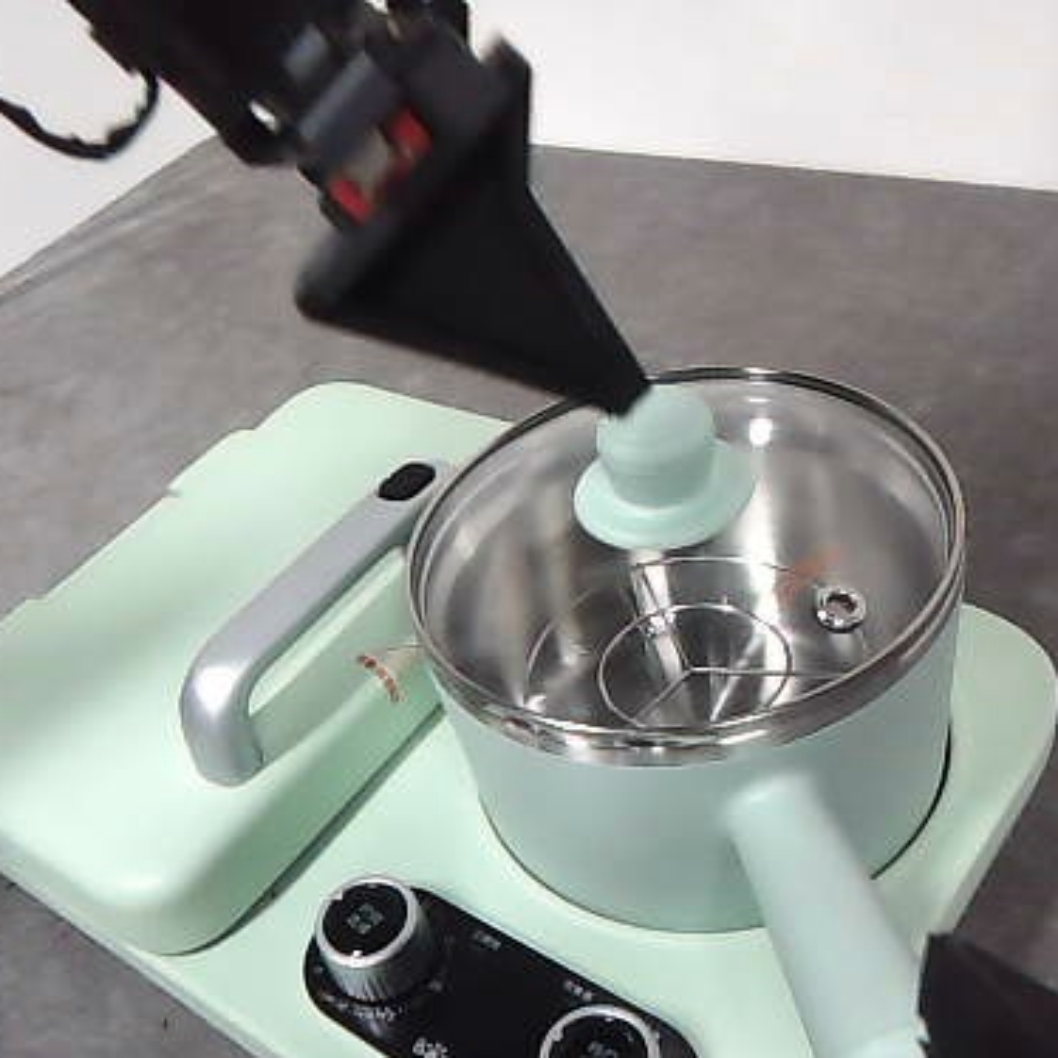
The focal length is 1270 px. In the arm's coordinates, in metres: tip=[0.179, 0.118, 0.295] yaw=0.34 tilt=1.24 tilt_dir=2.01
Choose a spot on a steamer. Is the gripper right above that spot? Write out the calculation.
Steamer: pixel (702, 663)
Spot straight below the gripper: below the image
Gap right in the image ≈ 0.033 m
Gap up in the image ≈ 0.211 m
Image right, in the arm's axes = (cos(yaw), sin(yaw)) = (cos(0.34), sin(0.34)) = (0.943, 0.333)
Image up, in the arm's axes = (-sin(yaw), cos(yaw)) = (-0.333, 0.943)
Move = gap right · image right + gap up · image up = 0.033 · (0.943, 0.333) + 0.211 · (-0.333, 0.943) = (-0.039, 0.210) m
New position = tip + move = (0.179, 0.118) + (-0.039, 0.210) = (0.140, 0.328) m
Length of the move = √((-0.039)² + 0.210²) = 0.214 m
Lined up (within 0.02 m)? 0.214 ≥ 0.02, so no
